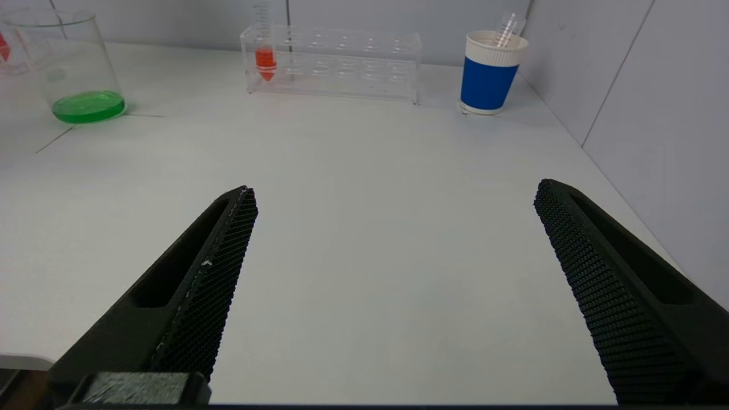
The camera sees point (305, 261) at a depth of 28.2 centimetres.
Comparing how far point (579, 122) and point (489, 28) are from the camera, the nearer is point (579, 122).
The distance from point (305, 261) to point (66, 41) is 34.3 centimetres.
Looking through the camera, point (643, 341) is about 7.5 centimetres away.
